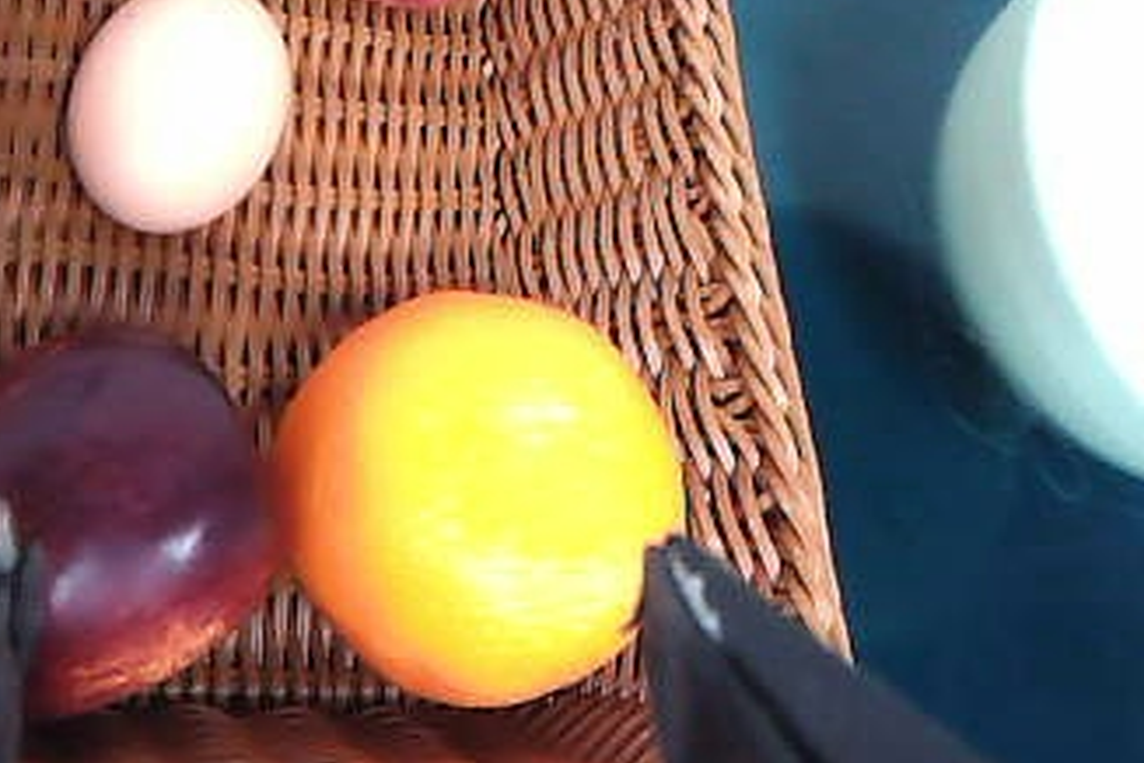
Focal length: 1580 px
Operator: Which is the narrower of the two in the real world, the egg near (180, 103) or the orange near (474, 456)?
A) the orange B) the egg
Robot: B
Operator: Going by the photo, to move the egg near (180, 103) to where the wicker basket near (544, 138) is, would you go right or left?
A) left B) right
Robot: B
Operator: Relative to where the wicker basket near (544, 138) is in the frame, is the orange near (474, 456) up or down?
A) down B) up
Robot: A
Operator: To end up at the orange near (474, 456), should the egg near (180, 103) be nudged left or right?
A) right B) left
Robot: A
